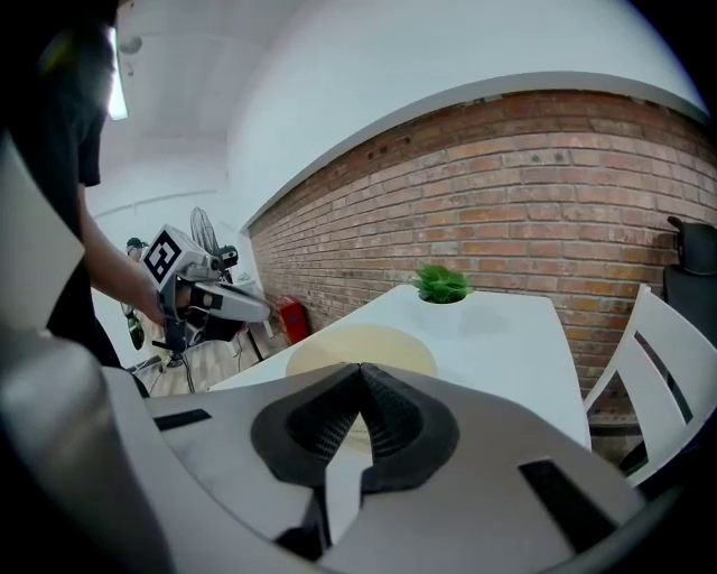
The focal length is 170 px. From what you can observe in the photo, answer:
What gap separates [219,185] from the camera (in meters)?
1.959

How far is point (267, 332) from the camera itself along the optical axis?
7.017 feet

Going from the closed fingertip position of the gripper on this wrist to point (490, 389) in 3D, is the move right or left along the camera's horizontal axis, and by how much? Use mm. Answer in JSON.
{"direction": "right", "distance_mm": 217}

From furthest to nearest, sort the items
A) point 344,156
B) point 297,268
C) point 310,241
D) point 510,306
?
1. point 297,268
2. point 310,241
3. point 344,156
4. point 510,306

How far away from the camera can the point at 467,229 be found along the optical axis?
0.540 m

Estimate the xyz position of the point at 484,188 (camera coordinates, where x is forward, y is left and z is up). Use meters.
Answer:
(0.456, -0.426, 0.328)

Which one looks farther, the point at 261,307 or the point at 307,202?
the point at 307,202

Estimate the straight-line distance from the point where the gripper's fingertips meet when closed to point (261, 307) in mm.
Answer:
148

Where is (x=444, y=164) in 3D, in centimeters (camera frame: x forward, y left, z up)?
(51.2, -31.3, 44.8)

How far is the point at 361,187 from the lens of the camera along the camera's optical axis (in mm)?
784

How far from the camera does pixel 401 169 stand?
62.5cm

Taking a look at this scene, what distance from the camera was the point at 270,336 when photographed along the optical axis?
2003mm

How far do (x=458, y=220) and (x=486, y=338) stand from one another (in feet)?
1.417

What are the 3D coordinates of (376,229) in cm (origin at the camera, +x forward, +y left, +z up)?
(80.4, -8.4, 27.3)

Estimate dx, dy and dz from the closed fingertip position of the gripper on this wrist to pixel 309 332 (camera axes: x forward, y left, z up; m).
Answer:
(1.567, 0.509, -0.438)

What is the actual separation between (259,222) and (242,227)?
405 mm

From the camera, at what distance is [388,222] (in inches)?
29.55

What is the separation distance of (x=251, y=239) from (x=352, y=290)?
7.079 feet

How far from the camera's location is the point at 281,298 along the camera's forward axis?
66.51 inches

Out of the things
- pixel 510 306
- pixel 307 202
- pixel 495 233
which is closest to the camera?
pixel 510 306

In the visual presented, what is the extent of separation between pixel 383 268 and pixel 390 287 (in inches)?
4.04

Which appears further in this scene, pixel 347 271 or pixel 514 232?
pixel 347 271

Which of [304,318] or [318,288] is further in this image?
[304,318]

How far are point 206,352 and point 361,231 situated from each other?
8.218 feet

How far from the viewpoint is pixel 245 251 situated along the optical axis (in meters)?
2.393

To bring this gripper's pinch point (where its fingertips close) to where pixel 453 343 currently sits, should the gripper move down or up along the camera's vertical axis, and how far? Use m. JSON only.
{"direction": "down", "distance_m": 0.078}

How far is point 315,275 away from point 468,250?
105.7 centimetres
